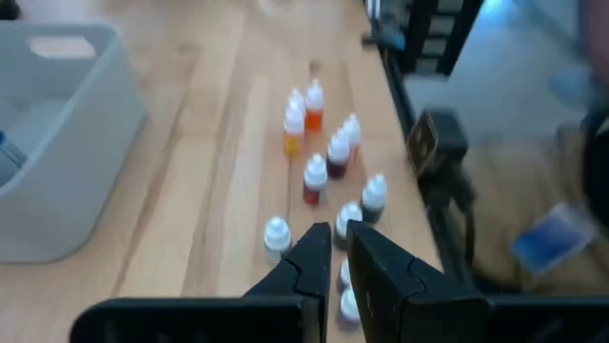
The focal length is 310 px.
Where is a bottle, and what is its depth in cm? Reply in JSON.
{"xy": [316, 172], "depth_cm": 23.2}
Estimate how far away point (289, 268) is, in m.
0.07
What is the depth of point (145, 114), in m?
0.32
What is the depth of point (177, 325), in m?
0.04
